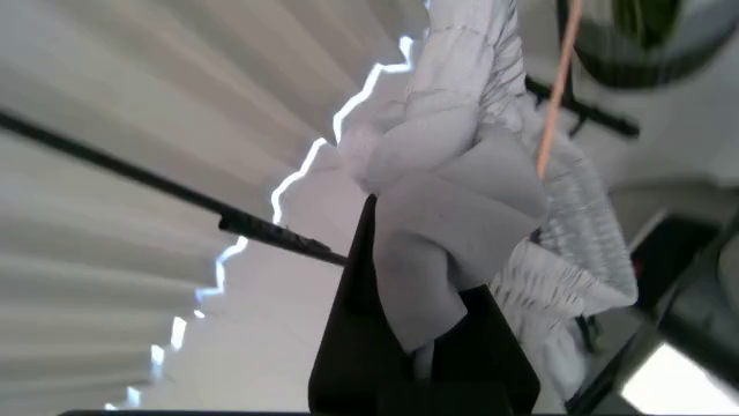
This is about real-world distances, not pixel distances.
point (288, 350)–point (318, 19) distance - 3.7 ft
point (150, 28)–point (286, 303) distance - 3.1 ft
point (104, 235)–point (721, 56) distance - 6.1 ft
depth reading for point (150, 28) - 3.1 ft
depth to point (286, 303) - 4.6 ft
point (173, 249) z-depth - 4.7 ft
nearest to cam (point (721, 56)|point (288, 350)) - point (721, 56)
